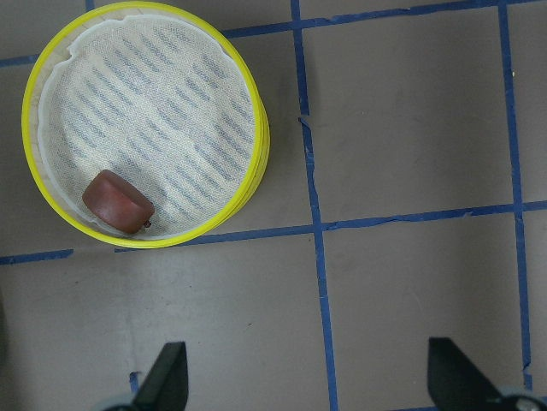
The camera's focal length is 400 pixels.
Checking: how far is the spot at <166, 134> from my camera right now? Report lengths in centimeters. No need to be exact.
39
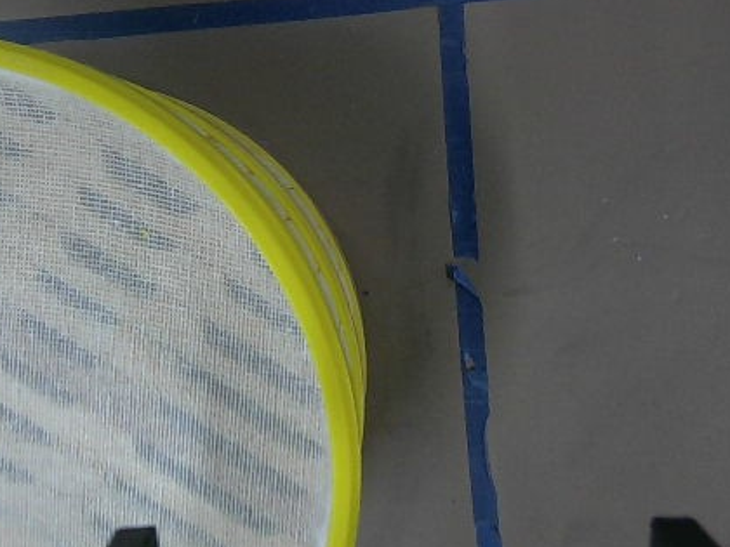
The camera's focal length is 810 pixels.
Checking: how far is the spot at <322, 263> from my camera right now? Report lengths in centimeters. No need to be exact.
25
